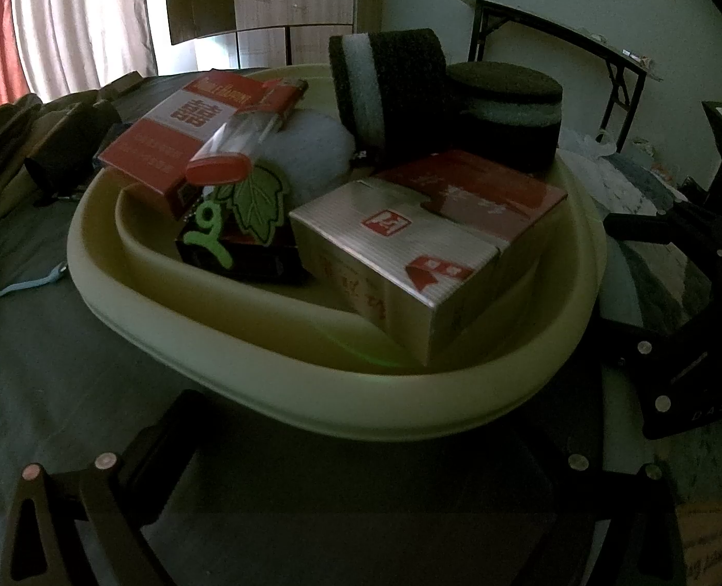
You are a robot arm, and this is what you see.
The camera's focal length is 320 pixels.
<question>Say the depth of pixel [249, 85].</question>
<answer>Close to 0.131 meters.</answer>
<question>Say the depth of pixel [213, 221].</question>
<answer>Close to 0.099 meters.</answer>
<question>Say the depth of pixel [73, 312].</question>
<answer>Close to 0.106 meters.</answer>
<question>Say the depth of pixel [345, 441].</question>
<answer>Close to 0.092 meters.</answer>
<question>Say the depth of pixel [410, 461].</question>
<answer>Close to 0.090 meters.</answer>
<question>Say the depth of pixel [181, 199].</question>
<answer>Close to 0.107 meters.</answer>
